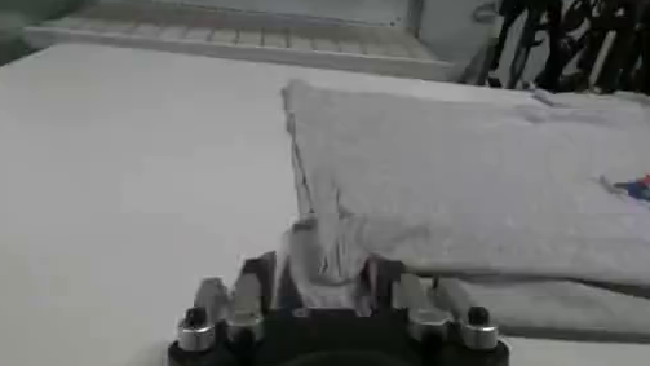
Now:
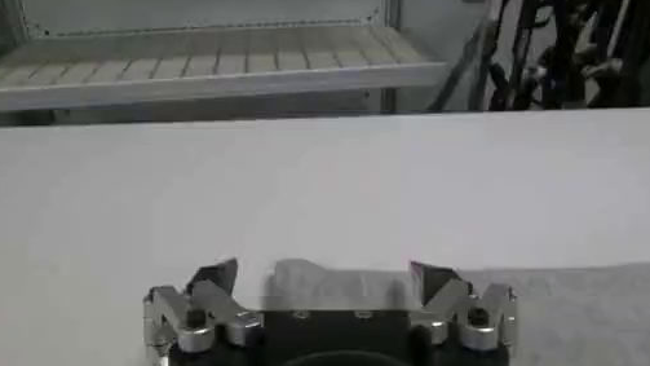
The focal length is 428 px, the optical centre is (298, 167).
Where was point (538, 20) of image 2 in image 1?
[535, 40]
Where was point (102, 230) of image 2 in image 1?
[219, 103]
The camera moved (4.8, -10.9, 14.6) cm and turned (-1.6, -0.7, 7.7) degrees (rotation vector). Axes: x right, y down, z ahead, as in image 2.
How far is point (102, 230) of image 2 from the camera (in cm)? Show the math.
Match in image 1: (219, 103)
Lens distortion: small
Corrected for the turn = (219, 103) rotated by (1.6, 0.7, -7.7) degrees = (215, 102)
Parallax in y = 102 - 230 = -128 px
Pixels from centre = 102 - 167 = -65 px
Depth = (focal length × move down - pixels from centre × move ahead) / parallax = (428 × (-10.9) - (-65) × 14.6) / (-128) = (-4665.2 - (-949)) / (-128) = -3716.2 / (-128) = 29.0 cm
